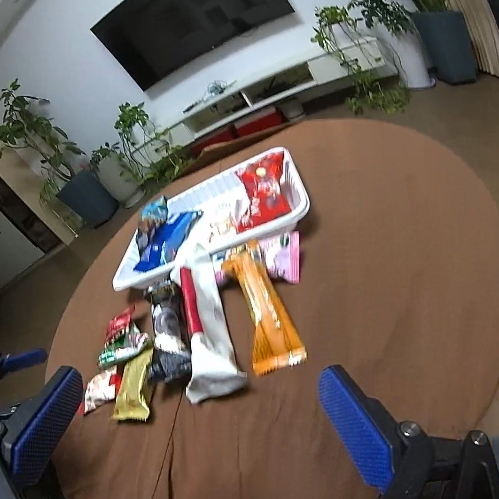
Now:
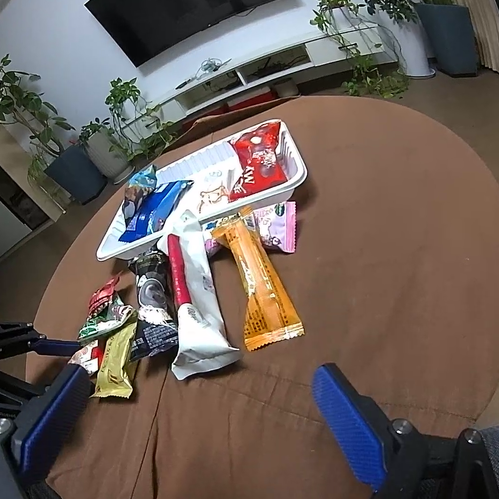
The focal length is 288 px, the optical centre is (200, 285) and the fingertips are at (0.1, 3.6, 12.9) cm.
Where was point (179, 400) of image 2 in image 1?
[192, 421]
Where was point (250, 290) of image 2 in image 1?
[257, 319]
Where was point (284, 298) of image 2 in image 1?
[289, 325]
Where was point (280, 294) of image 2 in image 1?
[285, 322]
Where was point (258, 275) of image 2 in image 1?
[264, 305]
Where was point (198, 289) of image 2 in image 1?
[209, 318]
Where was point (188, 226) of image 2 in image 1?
[199, 258]
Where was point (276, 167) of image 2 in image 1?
[280, 198]
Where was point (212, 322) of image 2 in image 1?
[222, 349]
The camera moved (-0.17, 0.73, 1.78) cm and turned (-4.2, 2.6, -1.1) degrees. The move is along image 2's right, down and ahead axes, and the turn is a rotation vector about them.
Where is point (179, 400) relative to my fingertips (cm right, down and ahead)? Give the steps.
Match in image 1: (192, 421)
Lens distortion: too large to triangulate
Depth ≈ 19.8 cm
Right of the camera ≈ -1.5 cm
Down from the camera ≈ 8.4 cm
Offset = (right, down, depth) − fingertips = (-1.5, 8.4, 19.8) − (0.1, 3.6, 12.9) = (-1.6, 4.8, 6.9) cm
Between the fingers? no
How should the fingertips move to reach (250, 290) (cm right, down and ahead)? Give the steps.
Match in image 1: (257, 319)
Lens distortion: small
Corrected for the turn = (257, 319) rotated by (4.2, -2.6, 1.1) degrees = (243, 299)
Disparity in y = 299 − 290 = 9 px, too small to triangulate
Depth ≈ 19.5 cm
Right of the camera = (x − centre x) × depth ÷ focal length = (250 − 200) × 19.5 ÷ 288 = 3.4 cm
Down from the camera = (y − centre y) × depth ÷ focal length = (290 − 285) × 19.5 ÷ 288 = 0.3 cm
Offset = (right, down, depth) − fingertips = (3.4, 0.3, 19.5) − (0.1, 3.6, 12.9) = (3.3, -3.3, 6.6) cm
Between the fingers? no
